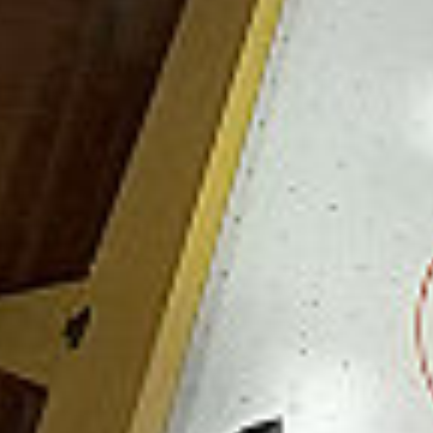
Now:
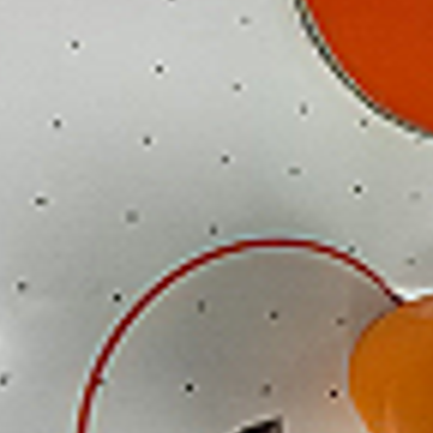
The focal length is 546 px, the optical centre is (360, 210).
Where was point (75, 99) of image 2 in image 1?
[419, 151]
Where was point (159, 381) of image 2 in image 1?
out of view
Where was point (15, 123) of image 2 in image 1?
[400, 159]
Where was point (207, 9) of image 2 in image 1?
out of view
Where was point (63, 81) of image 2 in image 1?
[415, 142]
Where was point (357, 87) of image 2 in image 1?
out of view
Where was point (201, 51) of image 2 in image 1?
out of view
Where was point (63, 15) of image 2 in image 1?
[415, 110]
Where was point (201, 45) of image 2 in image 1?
out of view
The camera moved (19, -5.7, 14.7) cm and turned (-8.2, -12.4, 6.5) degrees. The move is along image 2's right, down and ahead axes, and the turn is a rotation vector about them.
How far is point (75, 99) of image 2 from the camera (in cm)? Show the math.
Same point in image 1: (419, 151)
Lens distortion: small
With the camera's turn undone = (419, 151) rotated by (8.2, 12.4, -6.5) degrees = (534, 51)
Shift in x = 534 - 75 = 459 px
Pixels from centre = 534 - 360 = 174 px
Depth = (focal length * move right - pixels from centre * move ahead) / shift = (546 * 19 - 174 * 14.7) / 459 = (10374 - 2557.8) / 459 = 7816.2 / 459 = 17.0 cm
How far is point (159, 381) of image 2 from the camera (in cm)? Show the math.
Same point in image 1: out of view, so can't triangulate
Estimated depth ~ 17.2 cm
